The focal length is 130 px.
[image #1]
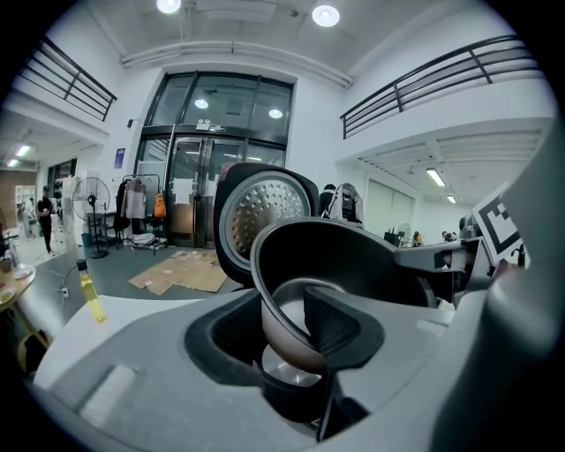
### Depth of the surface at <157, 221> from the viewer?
6.5 feet

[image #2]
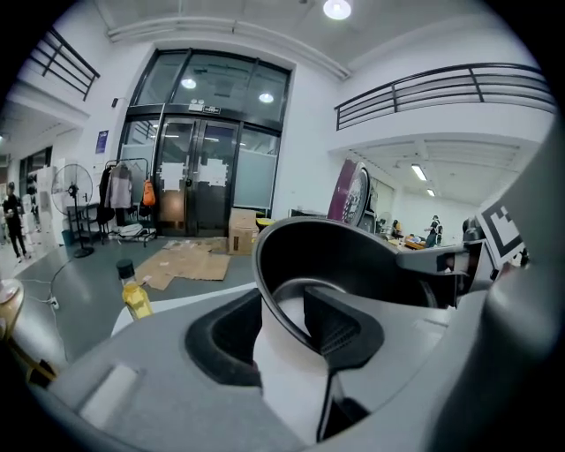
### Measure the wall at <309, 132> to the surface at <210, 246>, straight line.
10.4 feet

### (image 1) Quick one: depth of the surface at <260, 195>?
0.9 feet

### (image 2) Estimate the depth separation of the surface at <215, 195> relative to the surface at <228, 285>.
3.7 feet

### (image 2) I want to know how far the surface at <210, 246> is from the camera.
7.4 feet

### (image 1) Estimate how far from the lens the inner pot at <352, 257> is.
0.6 feet

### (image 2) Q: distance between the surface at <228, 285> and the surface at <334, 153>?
11.7 feet

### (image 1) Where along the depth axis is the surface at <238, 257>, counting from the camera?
0.9 feet

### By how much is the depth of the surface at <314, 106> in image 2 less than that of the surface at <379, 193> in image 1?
3.2 feet

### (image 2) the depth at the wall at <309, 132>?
8.7 feet

